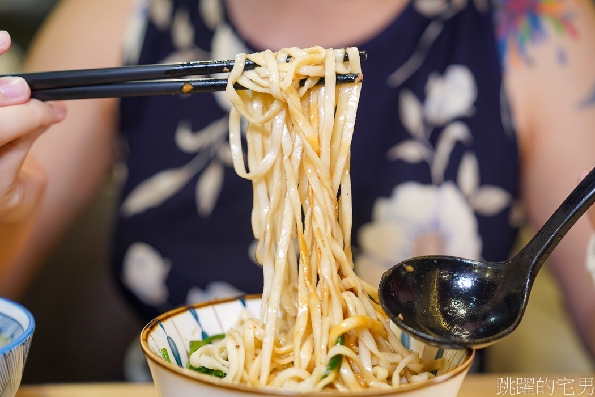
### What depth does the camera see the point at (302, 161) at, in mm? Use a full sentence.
The point at (302, 161) has a depth from the camera of 331 millimetres.

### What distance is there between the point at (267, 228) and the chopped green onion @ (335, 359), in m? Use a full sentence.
Measured in 3D, the distance from the point at (267, 228) to the chopped green onion @ (335, 359) is 0.072 metres.

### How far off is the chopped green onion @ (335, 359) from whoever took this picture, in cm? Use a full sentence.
The chopped green onion @ (335, 359) lies at roughly 29.5 centimetres from the camera.

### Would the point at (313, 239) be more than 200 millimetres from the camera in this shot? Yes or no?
Yes

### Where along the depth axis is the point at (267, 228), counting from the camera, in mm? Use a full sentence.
Seen from the camera, the point at (267, 228) lies at a depth of 326 millimetres.

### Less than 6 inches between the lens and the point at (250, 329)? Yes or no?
No

